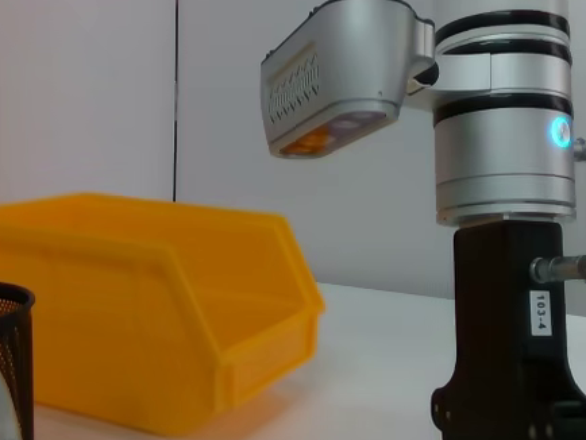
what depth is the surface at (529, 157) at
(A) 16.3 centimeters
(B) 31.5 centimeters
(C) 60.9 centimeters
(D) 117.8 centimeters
B
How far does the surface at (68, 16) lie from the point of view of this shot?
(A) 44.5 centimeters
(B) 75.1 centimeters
B
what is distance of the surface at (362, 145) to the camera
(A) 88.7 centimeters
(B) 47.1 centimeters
A
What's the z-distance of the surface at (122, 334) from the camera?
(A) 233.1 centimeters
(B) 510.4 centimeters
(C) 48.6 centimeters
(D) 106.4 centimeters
C
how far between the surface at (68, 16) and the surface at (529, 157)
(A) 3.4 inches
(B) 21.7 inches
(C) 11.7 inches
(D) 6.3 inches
B
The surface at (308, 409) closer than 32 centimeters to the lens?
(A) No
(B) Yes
A
